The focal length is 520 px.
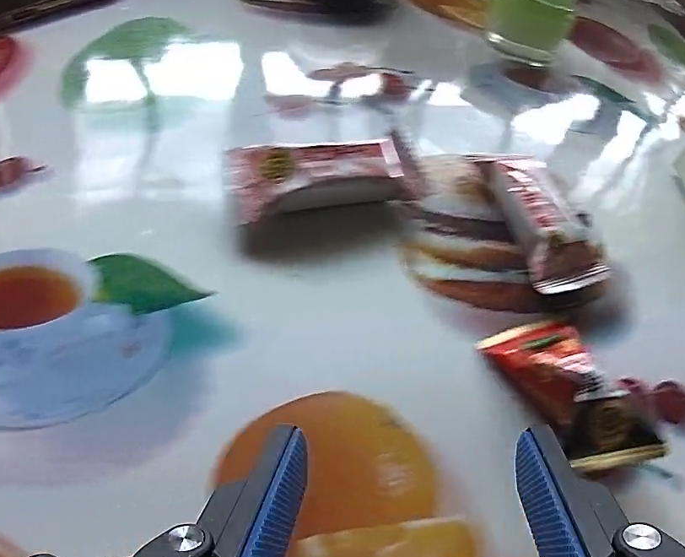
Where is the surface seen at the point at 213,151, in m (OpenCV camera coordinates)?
(-0.054, -0.052, 0.205)

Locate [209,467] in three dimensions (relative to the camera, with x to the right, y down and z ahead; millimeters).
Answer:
(-38, 52, 136)

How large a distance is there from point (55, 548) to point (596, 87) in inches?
14.12

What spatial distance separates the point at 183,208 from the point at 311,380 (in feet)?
0.27

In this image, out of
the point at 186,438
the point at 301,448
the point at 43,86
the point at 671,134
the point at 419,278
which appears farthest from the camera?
the point at 671,134

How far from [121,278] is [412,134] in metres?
0.14

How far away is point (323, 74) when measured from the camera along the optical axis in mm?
245

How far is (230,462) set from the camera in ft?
0.45

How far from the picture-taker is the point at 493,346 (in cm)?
16.5

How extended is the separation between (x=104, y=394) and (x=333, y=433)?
7.1 cm

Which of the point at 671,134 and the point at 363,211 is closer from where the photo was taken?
the point at 363,211

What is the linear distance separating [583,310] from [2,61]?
0.32m

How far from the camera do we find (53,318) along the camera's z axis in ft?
0.51

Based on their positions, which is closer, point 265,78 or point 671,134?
point 265,78

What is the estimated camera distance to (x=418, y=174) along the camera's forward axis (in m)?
0.20

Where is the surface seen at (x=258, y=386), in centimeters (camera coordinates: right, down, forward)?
(-2.5, 3.2, 15.2)

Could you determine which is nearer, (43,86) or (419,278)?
(419,278)

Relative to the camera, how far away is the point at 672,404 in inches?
6.47

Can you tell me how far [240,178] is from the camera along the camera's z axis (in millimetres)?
182

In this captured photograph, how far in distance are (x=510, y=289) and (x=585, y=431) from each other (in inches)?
2.57

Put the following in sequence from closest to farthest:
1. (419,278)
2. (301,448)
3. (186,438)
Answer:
(301,448), (186,438), (419,278)

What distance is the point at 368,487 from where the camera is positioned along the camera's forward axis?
0.455 feet

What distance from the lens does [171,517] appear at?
0.13 m
